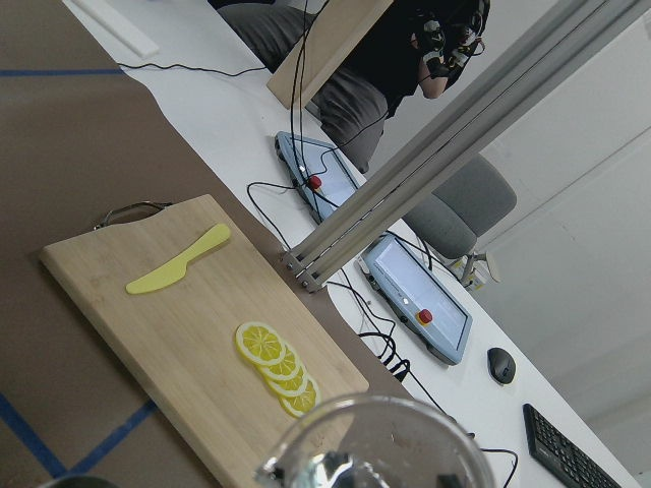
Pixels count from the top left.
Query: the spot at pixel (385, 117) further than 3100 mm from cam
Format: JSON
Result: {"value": false}
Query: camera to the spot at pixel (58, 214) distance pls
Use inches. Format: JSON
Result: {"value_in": 19}
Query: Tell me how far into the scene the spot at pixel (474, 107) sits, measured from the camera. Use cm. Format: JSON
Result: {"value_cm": 50}
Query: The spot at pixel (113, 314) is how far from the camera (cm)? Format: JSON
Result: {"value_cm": 43}
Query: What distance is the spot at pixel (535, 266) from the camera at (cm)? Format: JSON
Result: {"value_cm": 246}
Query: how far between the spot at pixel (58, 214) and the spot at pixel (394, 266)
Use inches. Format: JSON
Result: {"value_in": 29}
